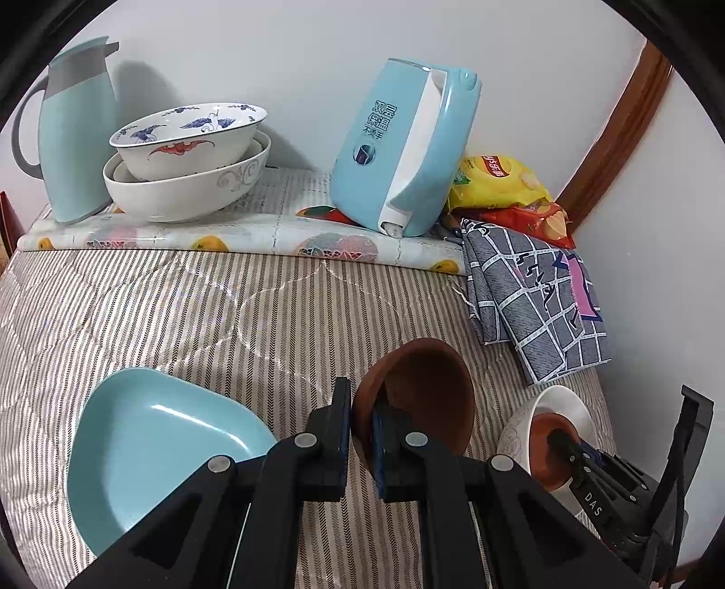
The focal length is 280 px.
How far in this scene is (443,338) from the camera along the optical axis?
26.3 cm

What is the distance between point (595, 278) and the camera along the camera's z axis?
42.2 cm

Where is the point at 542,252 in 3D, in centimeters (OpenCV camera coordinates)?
(23.1, -7.9, 28.7)

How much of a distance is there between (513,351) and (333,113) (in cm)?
38.7

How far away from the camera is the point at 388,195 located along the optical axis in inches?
10.43

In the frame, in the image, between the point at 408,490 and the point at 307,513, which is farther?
the point at 307,513

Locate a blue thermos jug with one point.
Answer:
[76,136]

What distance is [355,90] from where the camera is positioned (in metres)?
0.286

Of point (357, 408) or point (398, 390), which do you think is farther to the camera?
point (398, 390)

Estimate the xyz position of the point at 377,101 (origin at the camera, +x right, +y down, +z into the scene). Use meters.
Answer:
(0.019, -0.214, 0.219)

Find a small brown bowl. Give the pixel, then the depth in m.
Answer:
[422,390], 0.133 m

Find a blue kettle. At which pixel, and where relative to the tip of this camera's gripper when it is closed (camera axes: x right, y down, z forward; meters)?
(403, 150), offset (0.044, -0.191, 0.099)

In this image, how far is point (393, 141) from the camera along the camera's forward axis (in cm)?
22.9

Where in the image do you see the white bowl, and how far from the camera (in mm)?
(562, 403), 199 mm

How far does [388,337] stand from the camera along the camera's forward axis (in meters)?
0.245

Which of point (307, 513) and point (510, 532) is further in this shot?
point (307, 513)

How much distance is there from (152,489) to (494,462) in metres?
0.191

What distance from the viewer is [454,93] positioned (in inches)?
6.16

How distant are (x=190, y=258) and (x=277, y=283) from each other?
9.3 cm

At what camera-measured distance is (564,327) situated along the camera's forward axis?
0.948 feet

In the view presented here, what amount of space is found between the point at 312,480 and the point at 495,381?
0.793 feet

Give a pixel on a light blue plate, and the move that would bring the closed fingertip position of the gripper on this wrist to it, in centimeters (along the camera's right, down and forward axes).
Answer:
(153, 449), offset (-13.1, 5.2, -0.3)
